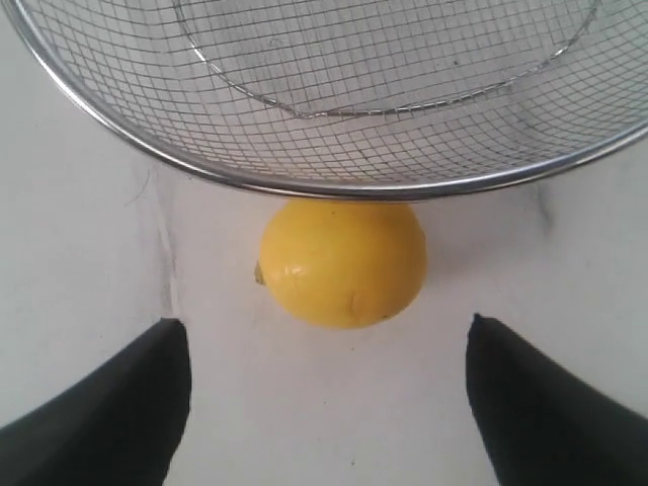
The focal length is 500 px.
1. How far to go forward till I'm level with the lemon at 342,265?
The axial distance from the jaws to the lemon at 342,265 is 0.054 metres.
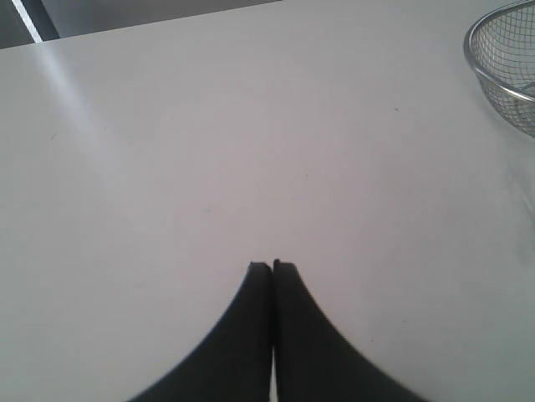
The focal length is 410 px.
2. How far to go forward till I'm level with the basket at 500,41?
The axial distance from the jaws to the basket at 500,41 is 0.306 metres.
